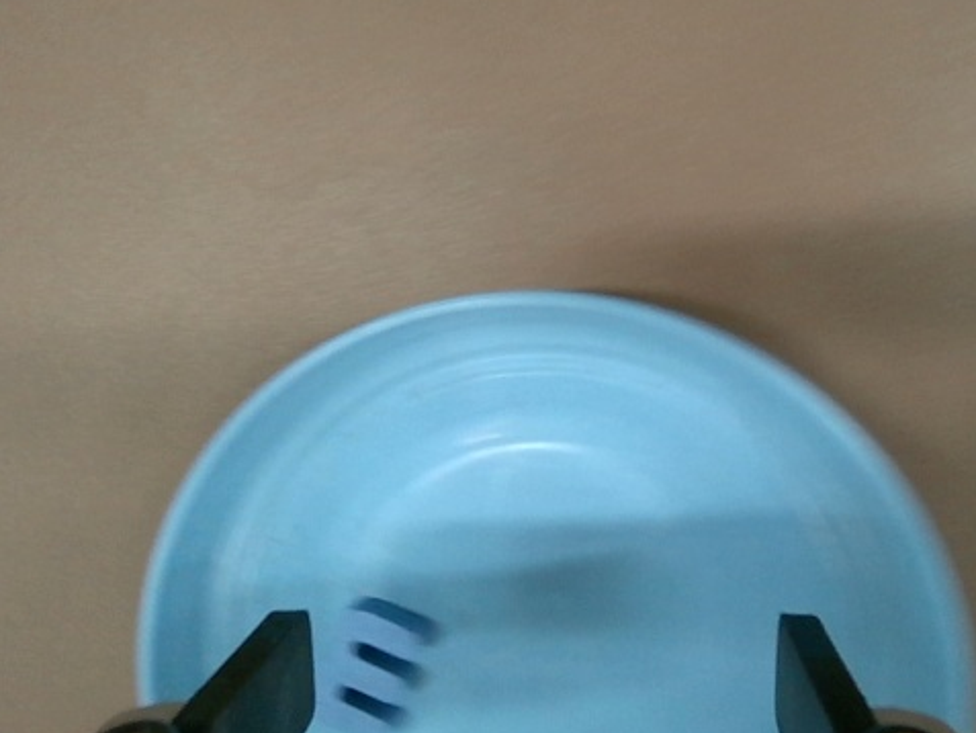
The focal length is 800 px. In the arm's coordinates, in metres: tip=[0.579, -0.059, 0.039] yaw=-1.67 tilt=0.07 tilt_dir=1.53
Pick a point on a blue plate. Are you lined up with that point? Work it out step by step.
Blue plate: pixel (547, 473)
Spot straight below the gripper: (565, 583)
Offset right in the image ≈ -0.004 m
Offset up in the image ≈ 0.029 m
Image right, in the arm's axes = (cos(yaw), sin(yaw)) = (cos(-1.67), sin(-1.67)) = (-0.099, -0.995)
Image up, in the arm's axes = (-sin(yaw), cos(yaw)) = (0.995, -0.099)
Move = offset right × image right + offset up × image up = -0.004 × (-0.099, -0.995) + 0.029 × (0.995, -0.099) = (0.029, 0.001) m
Target = tip + move = (0.579, -0.059) + (0.029, 0.001) = (0.608, -0.058) m
Distance to move = √(0.029² + 0.001²) = 0.029 m
Lined up (within 0.02 m)? 0.029 ≥ 0.02, so no
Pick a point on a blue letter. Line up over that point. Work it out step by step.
Blue letter: pixel (383, 662)
Spot straight below the gripper: (565, 583)
Offset right in the image ≈ -0.048 m
Offset up in the image ≈ -0.021 m
Image right, in the arm's axes = (cos(yaw), sin(yaw)) = (cos(-1.67), sin(-1.67)) = (-0.099, -0.995)
Image up, in the arm's axes = (-sin(yaw), cos(yaw)) = (0.995, -0.099)
Move = offset right × image right + offset up × image up = -0.048 × (-0.099, -0.995) + (-0.021) × (0.995, -0.099) = (-0.016, 0.050) m
Target = tip + move = (0.579, -0.059) + (-0.016, 0.050) = (0.563, -0.009) m
Distance to move = √((-0.016)² + 0.050²) = 0.052 m
Lined up already (within 0.02 m)? 0.052 ≥ 0.02, so no
